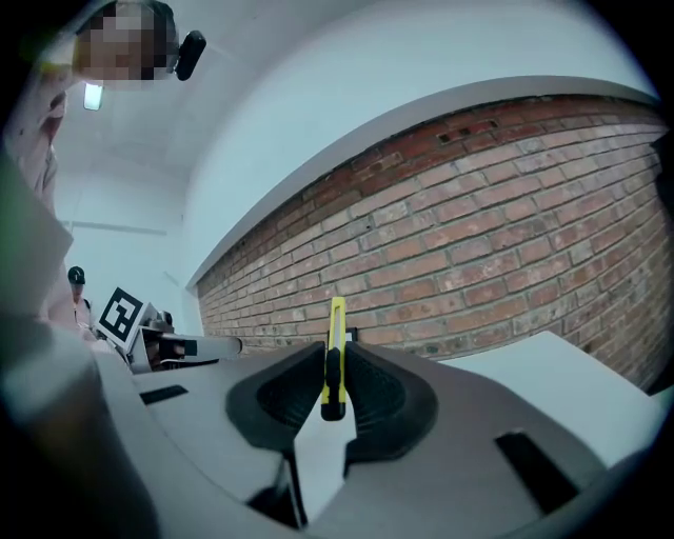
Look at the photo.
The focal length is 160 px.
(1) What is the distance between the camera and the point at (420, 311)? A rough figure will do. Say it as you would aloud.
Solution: forty centimetres
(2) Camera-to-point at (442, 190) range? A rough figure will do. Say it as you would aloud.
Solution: thirty-eight centimetres
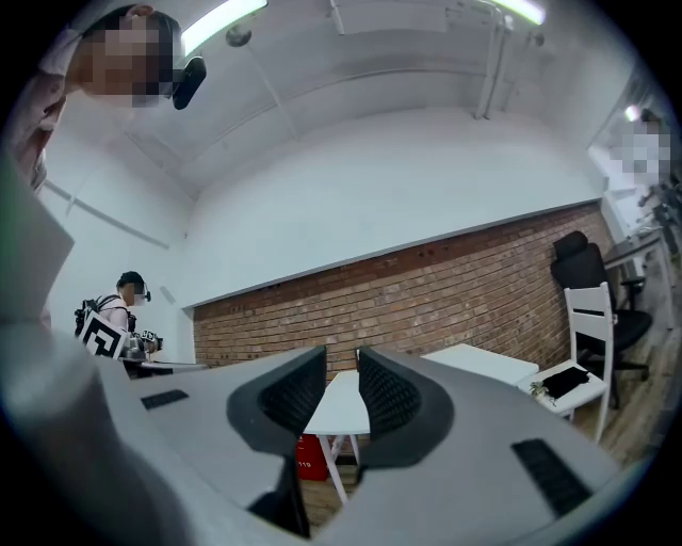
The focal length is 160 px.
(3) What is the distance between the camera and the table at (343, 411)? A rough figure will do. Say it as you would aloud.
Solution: forty-eight centimetres
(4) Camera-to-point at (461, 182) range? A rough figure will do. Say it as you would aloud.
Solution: ninety-four centimetres
